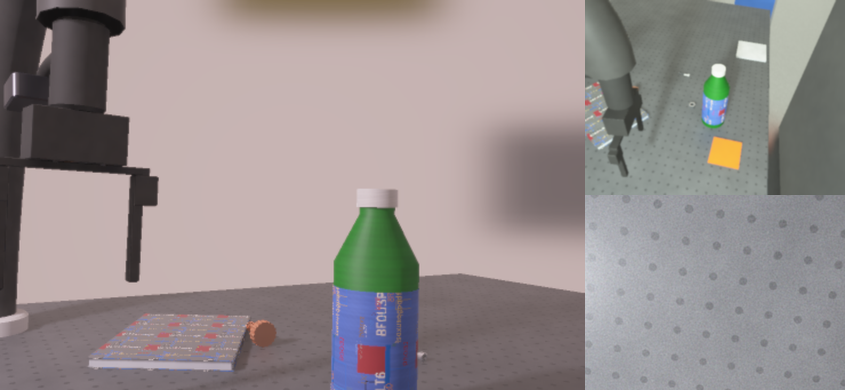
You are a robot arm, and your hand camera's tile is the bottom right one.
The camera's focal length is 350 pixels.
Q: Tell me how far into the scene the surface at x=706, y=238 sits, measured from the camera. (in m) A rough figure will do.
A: About 0.24 metres
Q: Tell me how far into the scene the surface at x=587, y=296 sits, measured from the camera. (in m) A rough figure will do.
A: About 0.26 metres
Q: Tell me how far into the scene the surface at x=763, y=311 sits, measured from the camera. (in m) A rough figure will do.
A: About 0.24 metres
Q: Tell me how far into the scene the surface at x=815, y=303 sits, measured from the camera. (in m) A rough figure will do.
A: About 0.24 metres
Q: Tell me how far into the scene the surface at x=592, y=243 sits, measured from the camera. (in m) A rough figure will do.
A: About 0.26 metres
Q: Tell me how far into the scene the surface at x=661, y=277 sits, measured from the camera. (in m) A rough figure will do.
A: About 0.25 metres
